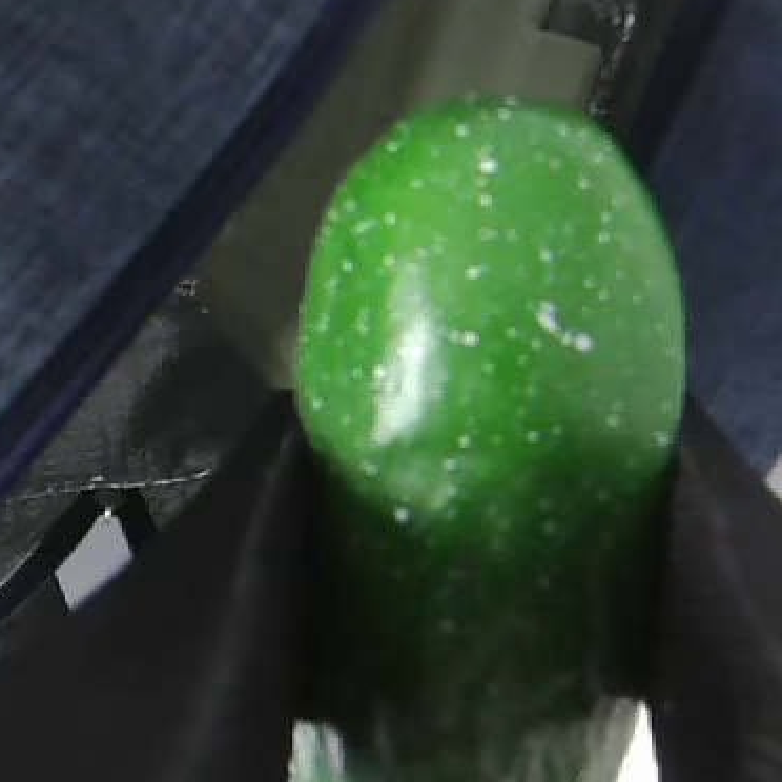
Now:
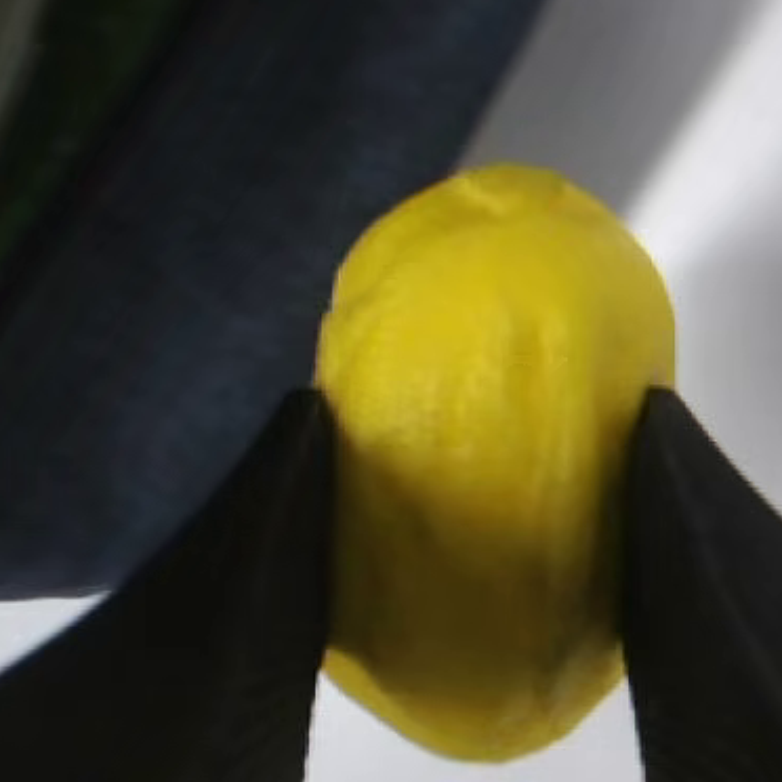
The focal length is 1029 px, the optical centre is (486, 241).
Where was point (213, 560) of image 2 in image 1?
on the gripper
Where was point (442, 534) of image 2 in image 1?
out of view
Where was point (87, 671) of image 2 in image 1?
on the gripper
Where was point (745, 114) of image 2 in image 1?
out of view
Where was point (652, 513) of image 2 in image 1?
on the gripper
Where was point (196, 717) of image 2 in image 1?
on the gripper
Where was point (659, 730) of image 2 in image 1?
on the gripper
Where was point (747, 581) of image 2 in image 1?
on the gripper
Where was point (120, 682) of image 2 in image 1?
on the gripper
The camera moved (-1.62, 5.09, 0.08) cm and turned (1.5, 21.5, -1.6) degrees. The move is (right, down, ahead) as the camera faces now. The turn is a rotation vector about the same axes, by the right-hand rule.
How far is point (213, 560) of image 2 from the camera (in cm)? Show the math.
Match in image 1: it moves with the camera, so can't triangulate
Estimated depth ≈ 8.2 cm
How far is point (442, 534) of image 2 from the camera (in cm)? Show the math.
Match in image 1: out of view, so can't triangulate
Estimated depth ≈ 10.1 cm
